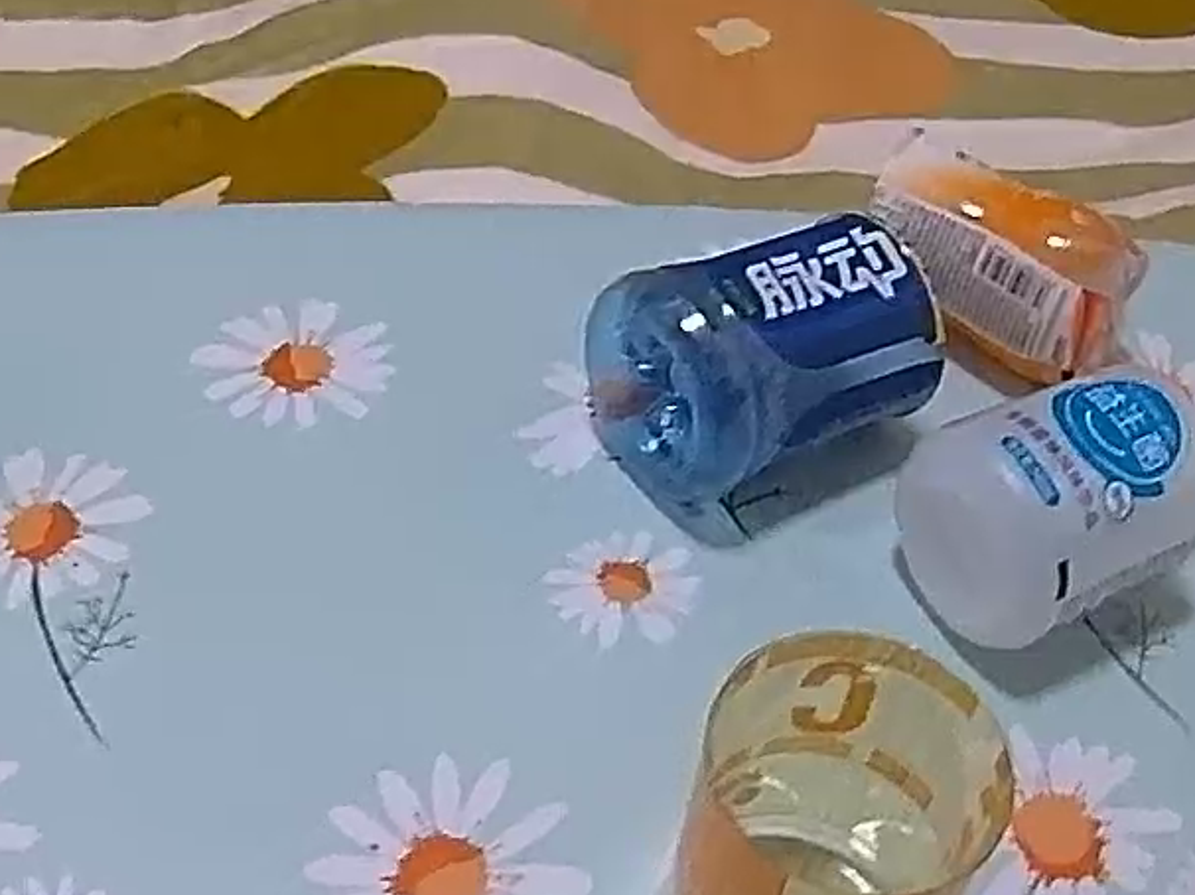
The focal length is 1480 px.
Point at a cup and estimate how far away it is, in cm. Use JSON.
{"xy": [835, 852], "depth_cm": 26.0}
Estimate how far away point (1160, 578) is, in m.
0.40
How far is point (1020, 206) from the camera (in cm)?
41.6
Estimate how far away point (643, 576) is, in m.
0.39
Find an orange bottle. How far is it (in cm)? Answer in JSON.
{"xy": [1012, 271], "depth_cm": 41.4}
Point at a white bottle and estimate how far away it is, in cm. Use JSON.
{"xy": [1061, 507], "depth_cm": 33.6}
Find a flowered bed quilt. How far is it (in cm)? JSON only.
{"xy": [470, 4], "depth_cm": 85.9}
